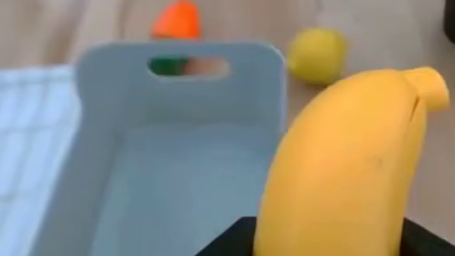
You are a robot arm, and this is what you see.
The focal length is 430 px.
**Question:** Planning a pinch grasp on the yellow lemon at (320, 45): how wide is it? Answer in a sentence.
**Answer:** The span of the yellow lemon at (320, 45) from edge to edge is 4.4 cm.

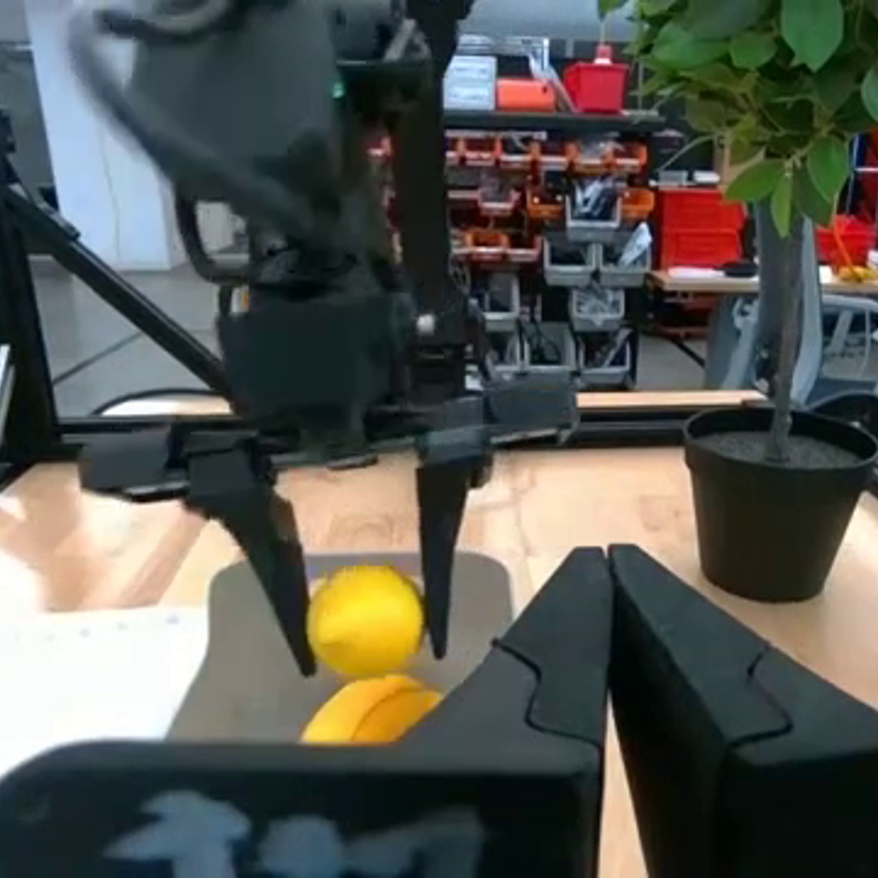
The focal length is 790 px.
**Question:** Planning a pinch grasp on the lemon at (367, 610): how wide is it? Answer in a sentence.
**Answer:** The span of the lemon at (367, 610) from edge to edge is 4.1 cm.

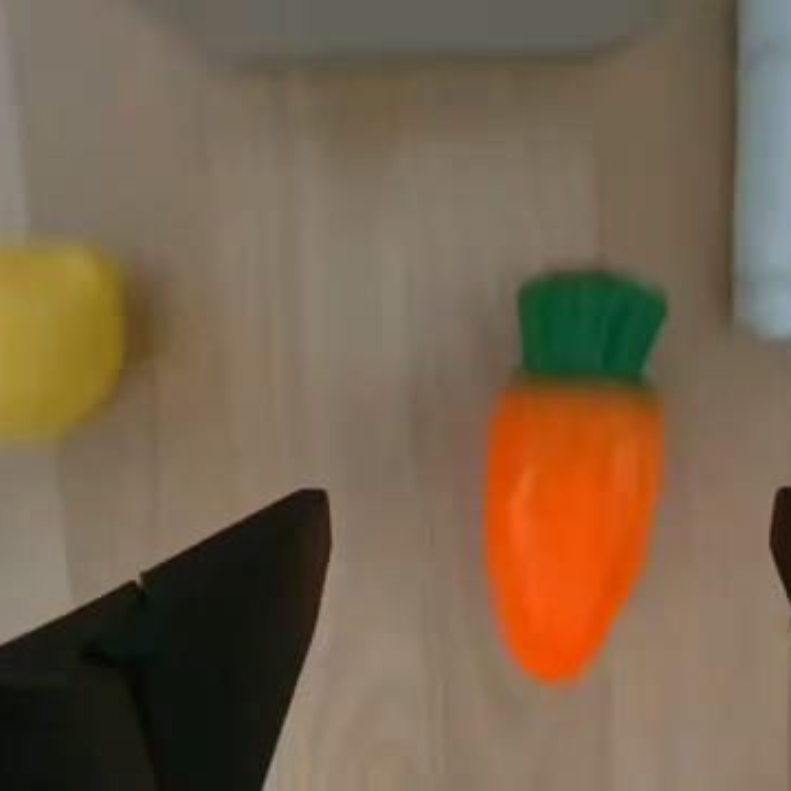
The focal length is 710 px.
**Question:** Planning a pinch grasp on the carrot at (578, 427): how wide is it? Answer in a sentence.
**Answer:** The span of the carrot at (578, 427) from edge to edge is 3.5 cm.

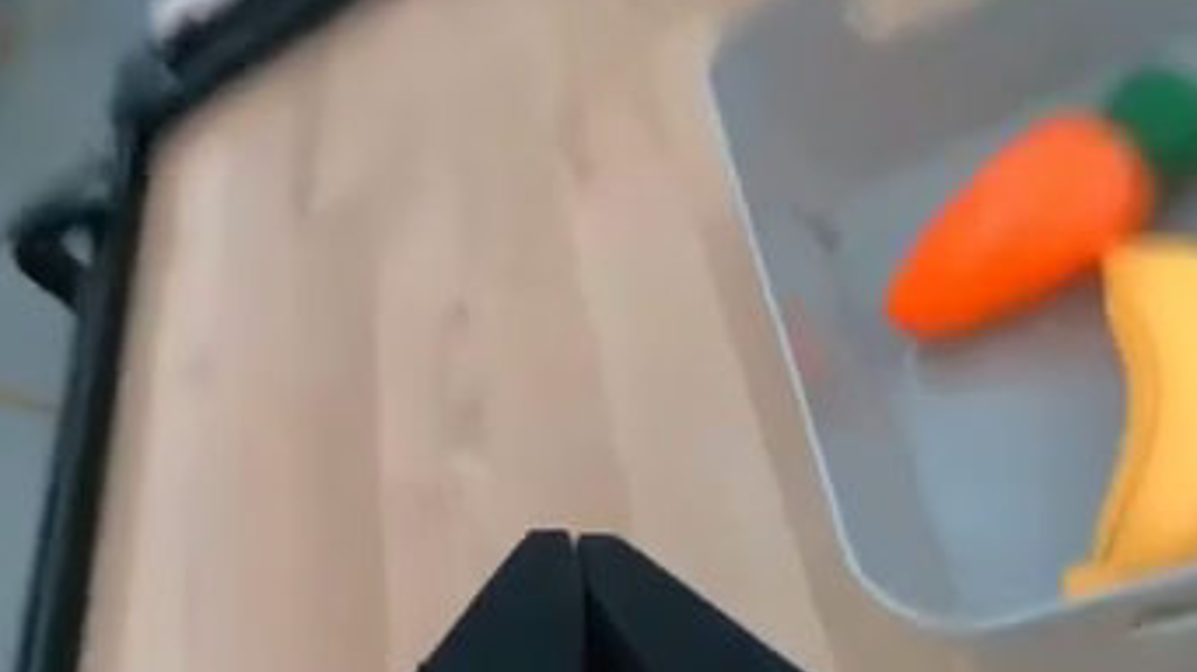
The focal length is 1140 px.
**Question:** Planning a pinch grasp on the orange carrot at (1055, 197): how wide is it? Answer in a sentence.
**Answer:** The span of the orange carrot at (1055, 197) from edge to edge is 3.5 cm.

